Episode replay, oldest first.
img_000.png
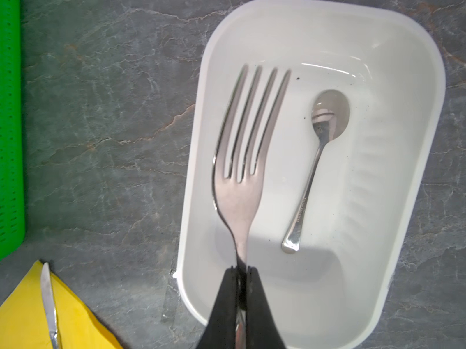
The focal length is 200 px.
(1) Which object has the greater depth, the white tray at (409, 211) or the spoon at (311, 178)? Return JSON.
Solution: {"estimate": "spoon"}
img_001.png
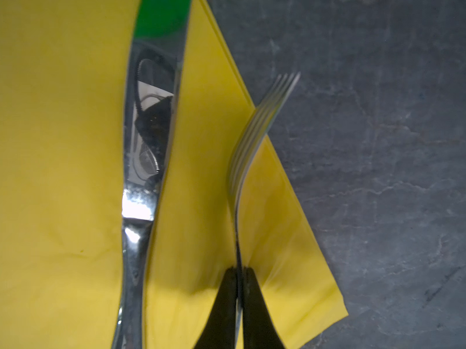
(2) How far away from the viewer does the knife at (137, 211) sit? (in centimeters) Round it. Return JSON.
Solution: {"estimate_cm": 8}
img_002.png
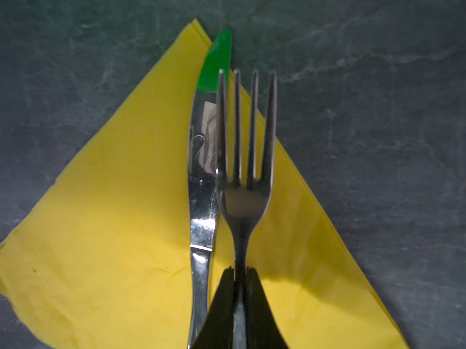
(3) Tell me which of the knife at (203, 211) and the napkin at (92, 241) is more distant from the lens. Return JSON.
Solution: {"estimate": "napkin"}
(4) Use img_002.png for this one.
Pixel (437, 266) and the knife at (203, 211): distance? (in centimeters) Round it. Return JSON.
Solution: {"estimate_cm": 11}
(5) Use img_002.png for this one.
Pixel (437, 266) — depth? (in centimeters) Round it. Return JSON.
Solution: {"estimate_cm": 8}
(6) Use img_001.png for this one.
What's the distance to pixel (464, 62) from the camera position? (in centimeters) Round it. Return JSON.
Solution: {"estimate_cm": 8}
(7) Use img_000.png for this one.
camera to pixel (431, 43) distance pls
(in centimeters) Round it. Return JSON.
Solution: {"estimate_cm": 12}
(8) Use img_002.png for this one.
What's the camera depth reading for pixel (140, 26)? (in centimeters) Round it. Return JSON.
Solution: {"estimate_cm": 8}
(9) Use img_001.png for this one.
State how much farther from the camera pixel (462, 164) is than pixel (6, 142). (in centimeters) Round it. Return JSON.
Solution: {"estimate_cm": 3}
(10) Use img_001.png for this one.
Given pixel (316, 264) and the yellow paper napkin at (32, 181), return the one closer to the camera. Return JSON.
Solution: {"estimate": "yellow paper napkin at (32, 181)"}
